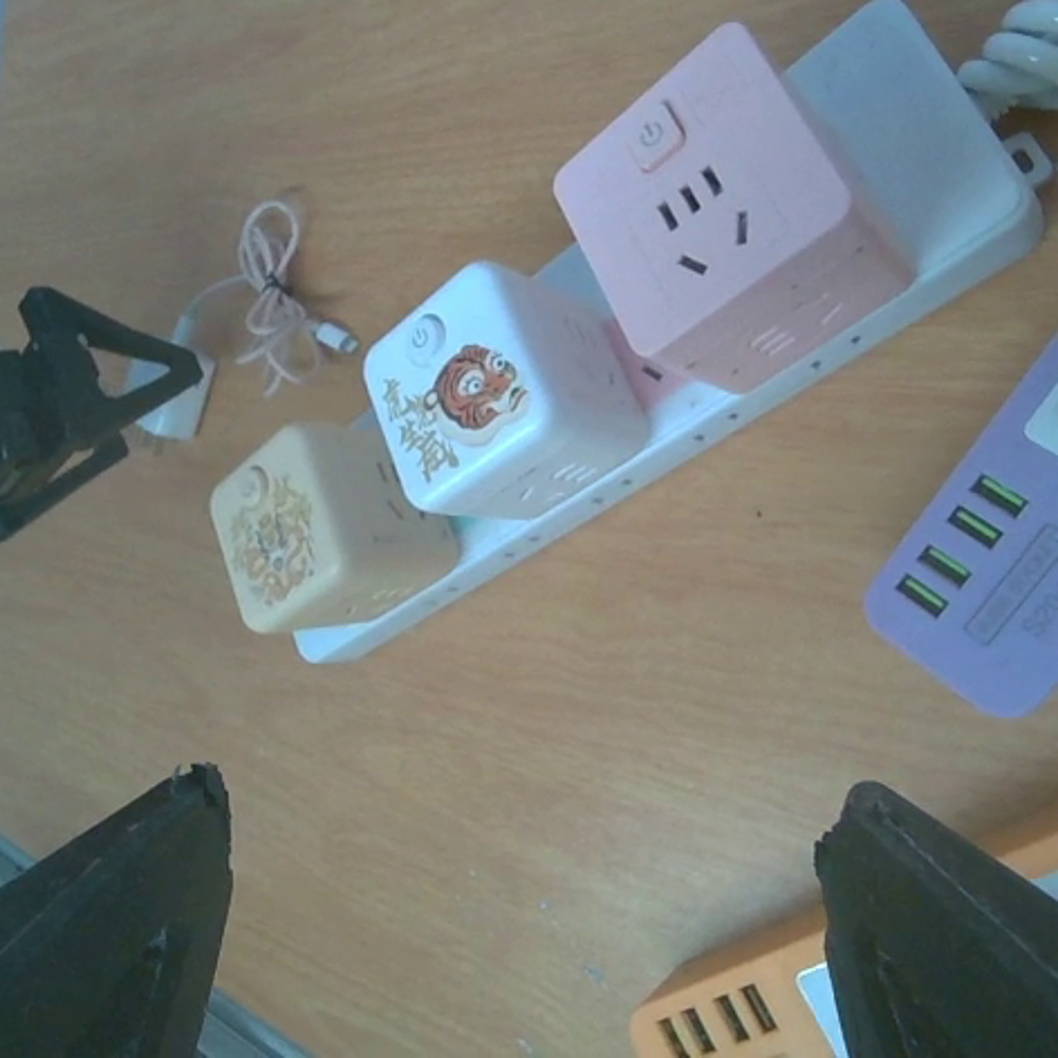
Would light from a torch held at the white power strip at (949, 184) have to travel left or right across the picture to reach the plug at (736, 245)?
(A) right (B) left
(B) left
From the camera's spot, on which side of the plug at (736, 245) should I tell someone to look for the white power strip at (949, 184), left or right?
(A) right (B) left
(A) right
